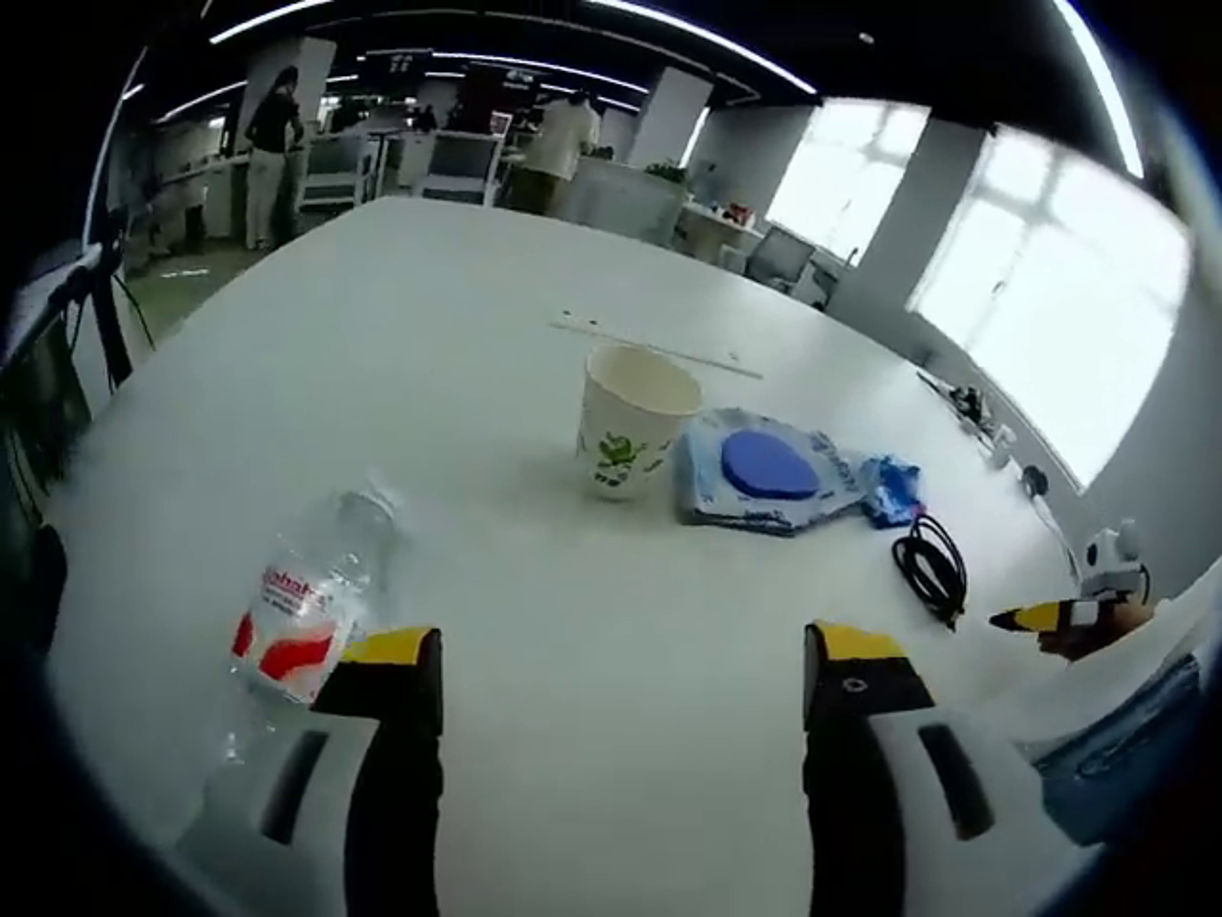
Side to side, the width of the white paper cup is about 6 centimetres.
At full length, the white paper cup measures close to 9 centimetres.
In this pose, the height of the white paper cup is 8 centimetres.
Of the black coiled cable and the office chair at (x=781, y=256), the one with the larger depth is the office chair.
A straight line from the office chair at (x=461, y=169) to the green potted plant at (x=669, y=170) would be 197 centimetres long.
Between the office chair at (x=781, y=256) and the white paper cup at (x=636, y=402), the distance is 300 centimetres.
